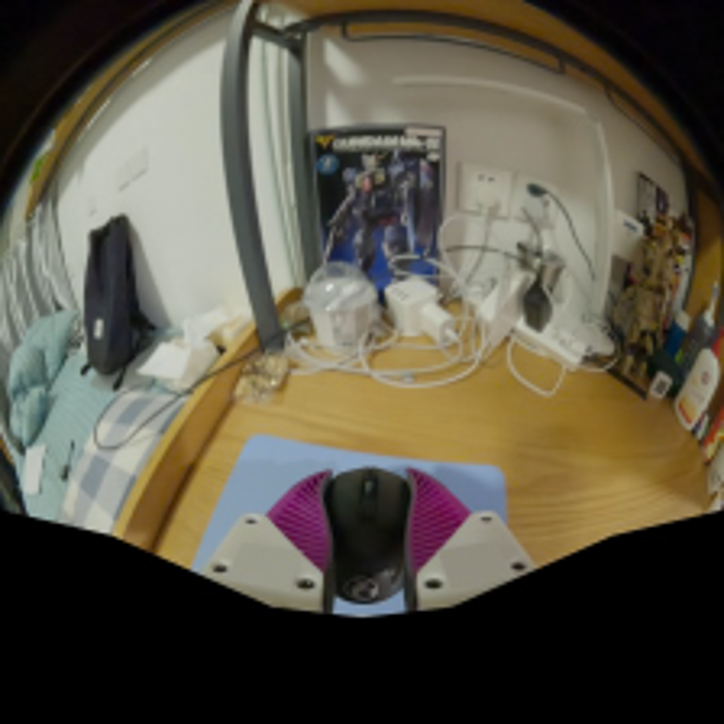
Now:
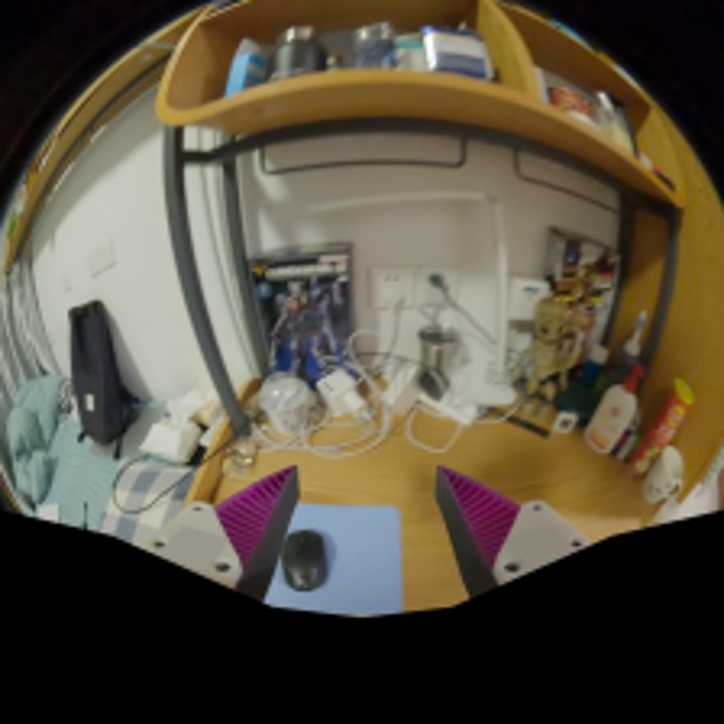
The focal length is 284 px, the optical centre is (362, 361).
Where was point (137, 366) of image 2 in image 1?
[157, 286]
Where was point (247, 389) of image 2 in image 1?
[286, 296]
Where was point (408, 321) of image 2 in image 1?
[502, 234]
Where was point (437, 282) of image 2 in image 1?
[538, 194]
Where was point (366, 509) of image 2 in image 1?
[455, 468]
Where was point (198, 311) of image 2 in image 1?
[238, 156]
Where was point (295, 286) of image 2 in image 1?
[371, 159]
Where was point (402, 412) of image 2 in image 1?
[495, 340]
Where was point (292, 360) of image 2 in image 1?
[353, 258]
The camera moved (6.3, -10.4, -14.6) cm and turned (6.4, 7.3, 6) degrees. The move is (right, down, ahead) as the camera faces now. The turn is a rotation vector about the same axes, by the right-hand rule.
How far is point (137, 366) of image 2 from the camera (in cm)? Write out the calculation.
Match in image 1: (157, 286)
Lens distortion: too large to triangulate
Estimated depth: about 73.7 cm
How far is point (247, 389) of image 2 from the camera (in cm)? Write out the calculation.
Match in image 1: (286, 296)
Lens distortion: too large to triangulate
Estimated depth: about 59.7 cm
